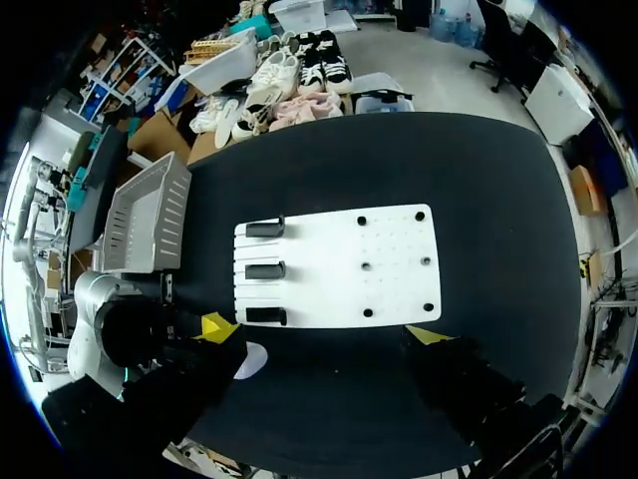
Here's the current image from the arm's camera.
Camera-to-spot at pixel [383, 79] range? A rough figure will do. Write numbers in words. One hundred fifteen centimetres.
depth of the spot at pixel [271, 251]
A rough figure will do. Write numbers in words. Thirty centimetres.
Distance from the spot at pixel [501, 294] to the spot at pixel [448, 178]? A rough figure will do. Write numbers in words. Twenty centimetres.
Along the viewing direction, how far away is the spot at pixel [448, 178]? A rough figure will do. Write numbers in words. Twenty-seven centimetres.
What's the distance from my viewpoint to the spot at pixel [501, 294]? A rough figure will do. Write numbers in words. Twenty-three centimetres.
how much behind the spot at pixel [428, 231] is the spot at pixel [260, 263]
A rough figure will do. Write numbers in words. Four centimetres.
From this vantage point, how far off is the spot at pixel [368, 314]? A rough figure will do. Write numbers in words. Twenty-five centimetres.
